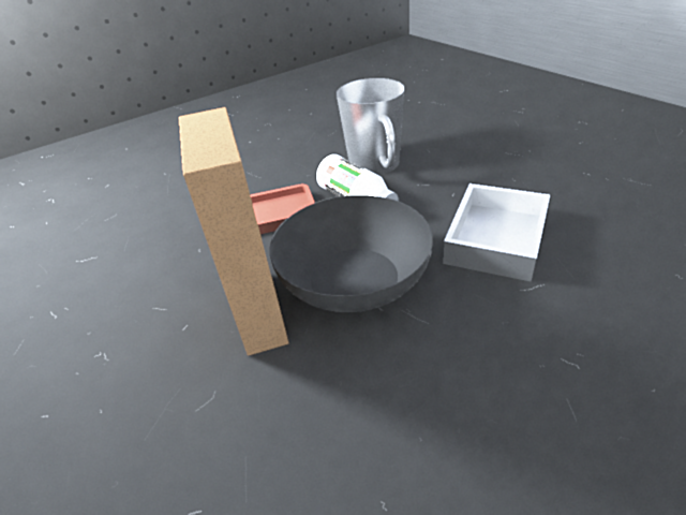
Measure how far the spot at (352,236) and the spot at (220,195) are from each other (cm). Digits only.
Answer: 25
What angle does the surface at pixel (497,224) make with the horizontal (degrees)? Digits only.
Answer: 0
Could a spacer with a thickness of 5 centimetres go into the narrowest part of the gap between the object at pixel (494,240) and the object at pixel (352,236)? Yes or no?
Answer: no
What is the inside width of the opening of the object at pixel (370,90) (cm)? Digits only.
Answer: 9
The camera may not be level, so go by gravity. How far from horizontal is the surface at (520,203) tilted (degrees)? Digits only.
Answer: 90
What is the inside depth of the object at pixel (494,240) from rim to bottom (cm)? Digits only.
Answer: 3
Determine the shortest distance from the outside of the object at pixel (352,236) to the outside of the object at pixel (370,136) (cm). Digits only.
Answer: 11
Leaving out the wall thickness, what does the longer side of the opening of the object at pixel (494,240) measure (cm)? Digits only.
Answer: 11
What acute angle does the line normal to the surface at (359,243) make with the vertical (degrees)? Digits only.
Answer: 38
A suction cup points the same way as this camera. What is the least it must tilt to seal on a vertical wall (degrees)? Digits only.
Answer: 40
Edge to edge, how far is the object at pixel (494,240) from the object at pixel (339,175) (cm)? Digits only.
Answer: 8
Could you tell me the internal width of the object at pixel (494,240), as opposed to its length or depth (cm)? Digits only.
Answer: 8
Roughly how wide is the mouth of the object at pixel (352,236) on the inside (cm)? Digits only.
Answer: 17
